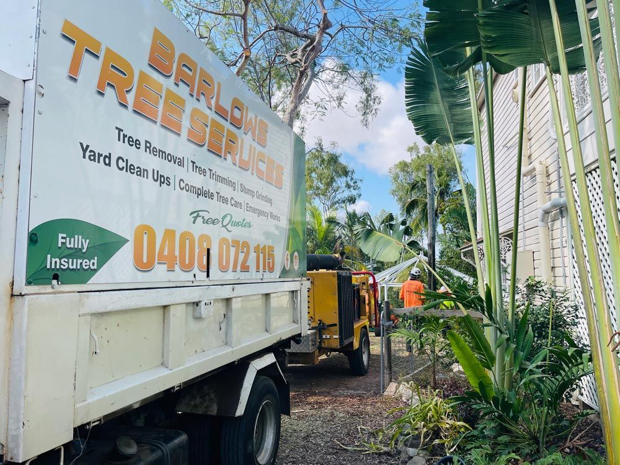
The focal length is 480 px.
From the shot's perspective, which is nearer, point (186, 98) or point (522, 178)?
point (186, 98)

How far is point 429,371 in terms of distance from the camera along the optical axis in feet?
22.0

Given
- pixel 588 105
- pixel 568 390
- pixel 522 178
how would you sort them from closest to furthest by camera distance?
1. pixel 568 390
2. pixel 588 105
3. pixel 522 178

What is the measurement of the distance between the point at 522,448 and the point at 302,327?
2542 mm

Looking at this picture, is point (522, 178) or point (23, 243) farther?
point (522, 178)

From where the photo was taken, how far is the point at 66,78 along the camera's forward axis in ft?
7.11

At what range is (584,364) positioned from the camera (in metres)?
3.70

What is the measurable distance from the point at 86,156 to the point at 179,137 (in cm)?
85

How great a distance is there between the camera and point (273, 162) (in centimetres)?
478

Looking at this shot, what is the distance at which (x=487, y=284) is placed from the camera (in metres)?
4.61

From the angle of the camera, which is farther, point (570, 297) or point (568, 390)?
point (570, 297)

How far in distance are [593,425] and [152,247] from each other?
4.19 m

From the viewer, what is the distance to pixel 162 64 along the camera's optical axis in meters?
2.95

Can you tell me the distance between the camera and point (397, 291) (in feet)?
71.9

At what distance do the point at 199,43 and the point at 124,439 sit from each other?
8.59 feet

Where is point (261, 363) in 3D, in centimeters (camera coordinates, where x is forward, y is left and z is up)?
(420, 42, -114)

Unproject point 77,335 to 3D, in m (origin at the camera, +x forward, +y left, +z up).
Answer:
(2.15, 1.03, -0.46)

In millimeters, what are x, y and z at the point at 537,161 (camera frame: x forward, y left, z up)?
(7871, -3717, 1158)

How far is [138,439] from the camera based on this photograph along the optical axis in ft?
9.14

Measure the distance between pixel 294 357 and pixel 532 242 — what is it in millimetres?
4699

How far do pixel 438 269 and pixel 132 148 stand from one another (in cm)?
1349

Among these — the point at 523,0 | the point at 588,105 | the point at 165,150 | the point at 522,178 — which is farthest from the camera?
the point at 522,178

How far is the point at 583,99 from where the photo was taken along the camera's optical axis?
6.30 metres
